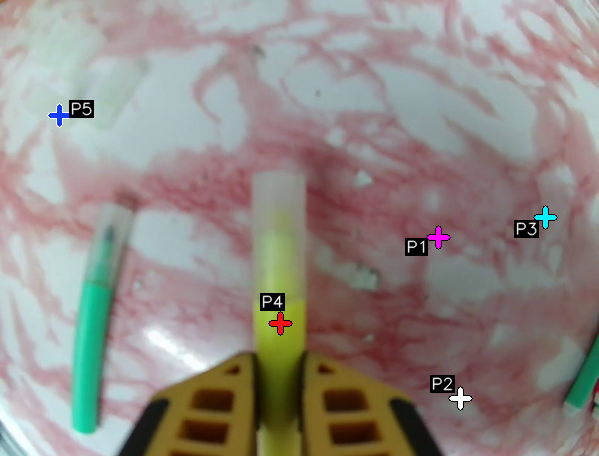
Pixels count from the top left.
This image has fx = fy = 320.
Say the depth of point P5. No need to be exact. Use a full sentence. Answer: From the lens, point P5 is about 0.14 m away.
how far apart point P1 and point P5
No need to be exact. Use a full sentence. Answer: The straight-line distance between point P1 and point P5 is 0.21 m.
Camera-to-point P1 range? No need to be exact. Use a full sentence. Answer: Relative to the camera, point P1 sits at a depth of 0.11 m.
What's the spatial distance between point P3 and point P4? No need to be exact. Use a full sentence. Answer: Point P3 and point P4 sit about 0.13 m from each other.
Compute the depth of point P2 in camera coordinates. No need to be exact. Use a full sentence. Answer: The camera is separated from point P2 by 0.10 m.
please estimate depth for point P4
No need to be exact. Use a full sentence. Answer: In camera coordinates, point P4 has a depth of 0.08 m.
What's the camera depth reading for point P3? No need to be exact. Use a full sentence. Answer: As far as I can tell, point P3 is 0.10 m from the camera.
